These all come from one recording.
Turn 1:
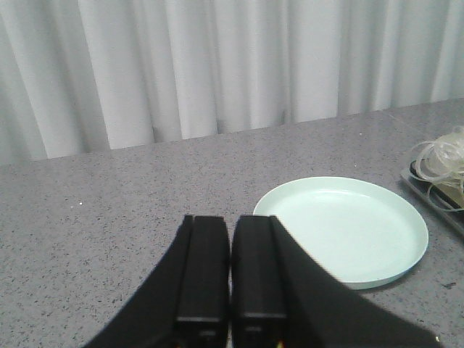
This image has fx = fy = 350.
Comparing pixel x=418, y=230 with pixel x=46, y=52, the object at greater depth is pixel x=46, y=52.
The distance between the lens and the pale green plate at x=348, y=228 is 405 mm.
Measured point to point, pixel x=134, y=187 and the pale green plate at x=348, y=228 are 310 mm apart.
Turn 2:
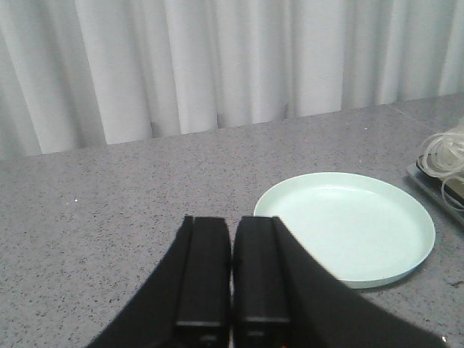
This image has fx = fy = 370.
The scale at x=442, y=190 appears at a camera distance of 402 mm.
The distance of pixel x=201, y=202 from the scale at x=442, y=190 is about 280 mm.
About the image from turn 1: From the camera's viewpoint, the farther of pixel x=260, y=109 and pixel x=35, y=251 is pixel x=260, y=109.
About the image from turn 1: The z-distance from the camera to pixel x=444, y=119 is 669 mm.
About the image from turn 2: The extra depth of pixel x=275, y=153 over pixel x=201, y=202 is 103 mm.
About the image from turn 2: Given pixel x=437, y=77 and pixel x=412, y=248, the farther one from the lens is pixel x=437, y=77.
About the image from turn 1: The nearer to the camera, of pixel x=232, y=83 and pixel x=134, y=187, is pixel x=134, y=187.
